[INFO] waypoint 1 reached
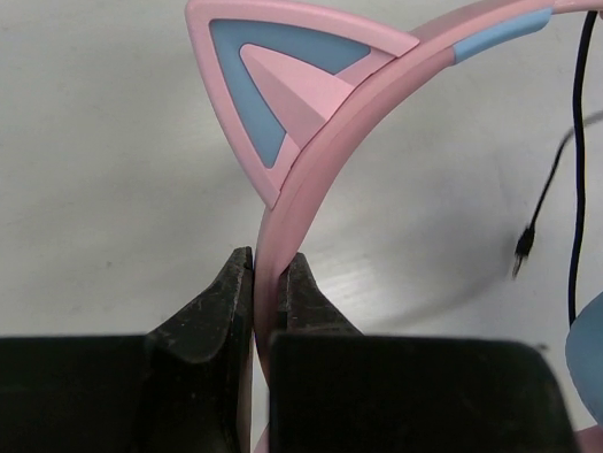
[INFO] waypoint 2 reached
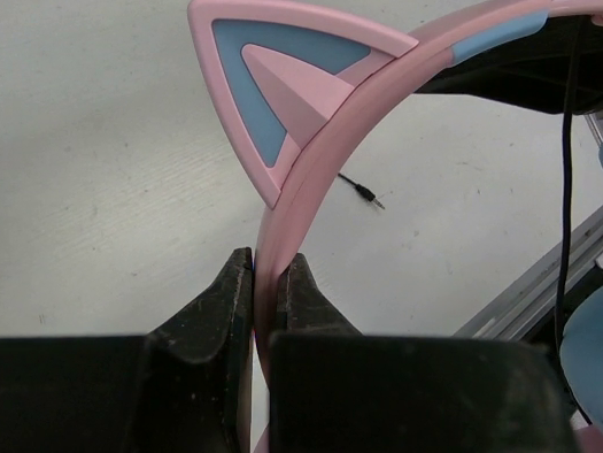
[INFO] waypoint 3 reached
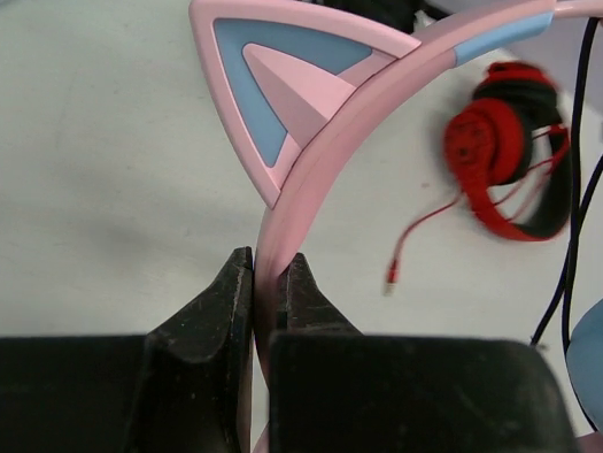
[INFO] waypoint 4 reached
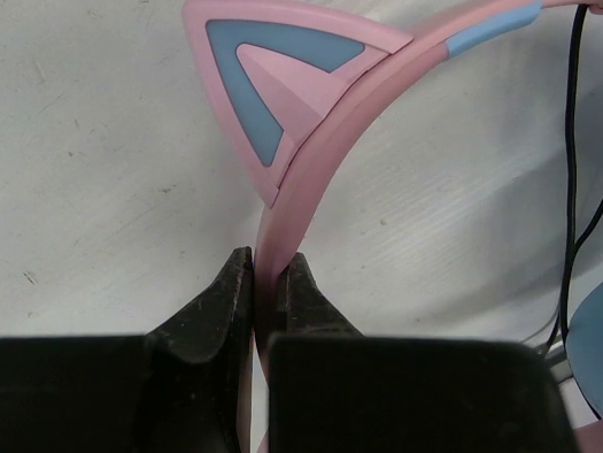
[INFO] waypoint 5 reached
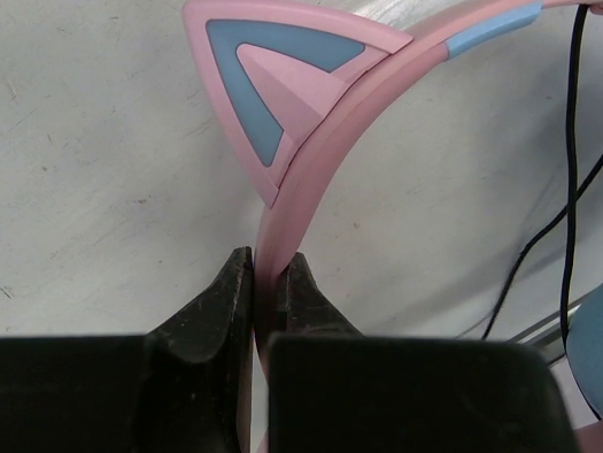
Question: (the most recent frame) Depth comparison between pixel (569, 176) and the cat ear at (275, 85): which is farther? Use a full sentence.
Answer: Of pixel (569, 176) and the cat ear at (275, 85), the camera is farther from pixel (569, 176).

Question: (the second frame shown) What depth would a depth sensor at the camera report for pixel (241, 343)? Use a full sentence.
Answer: The estimated depth of pixel (241, 343) from the camera is 3.4 in.

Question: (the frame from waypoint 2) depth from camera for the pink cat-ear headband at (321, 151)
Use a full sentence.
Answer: The pink cat-ear headband at (321, 151) is at a depth of 4.4 in.

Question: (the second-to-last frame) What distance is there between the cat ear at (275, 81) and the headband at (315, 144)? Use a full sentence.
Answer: From the cat ear at (275, 81) to the headband at (315, 144) it is 0.7 in.

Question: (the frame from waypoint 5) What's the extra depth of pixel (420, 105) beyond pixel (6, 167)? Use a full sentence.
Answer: Along the viewing axis, pixel (420, 105) lies beyond pixel (6, 167) by 1.0 in.

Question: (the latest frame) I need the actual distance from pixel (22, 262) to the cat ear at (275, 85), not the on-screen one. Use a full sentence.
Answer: Going straight from pixel (22, 262) to the cat ear at (275, 85) covers 5.1 in.

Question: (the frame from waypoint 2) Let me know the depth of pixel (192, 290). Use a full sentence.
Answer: From the look of it, pixel (192, 290) is 13.8 in from the camera.

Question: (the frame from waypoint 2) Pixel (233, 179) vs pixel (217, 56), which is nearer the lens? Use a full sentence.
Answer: Pixel (233, 179) and pixel (217, 56) differ in depth, and the closer of them is pixel (217, 56).

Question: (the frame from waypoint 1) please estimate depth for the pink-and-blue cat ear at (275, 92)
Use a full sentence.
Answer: The pink-and-blue cat ear at (275, 92) is at a depth of 4.2 in.

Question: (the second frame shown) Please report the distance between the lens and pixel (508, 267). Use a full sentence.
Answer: The camera is separated from pixel (508, 267) by 19.6 in.

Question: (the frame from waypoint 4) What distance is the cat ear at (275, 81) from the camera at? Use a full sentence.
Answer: The photo places the cat ear at (275, 81) at a depth of 4.2 in.

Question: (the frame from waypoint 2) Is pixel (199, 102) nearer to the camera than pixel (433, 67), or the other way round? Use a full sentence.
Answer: Of pixel (433, 67) and pixel (199, 102), the camera is closer to pixel (433, 67).

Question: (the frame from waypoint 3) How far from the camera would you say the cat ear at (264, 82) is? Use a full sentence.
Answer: Relative to the camera, the cat ear at (264, 82) sits at a depth of 4.2 in.

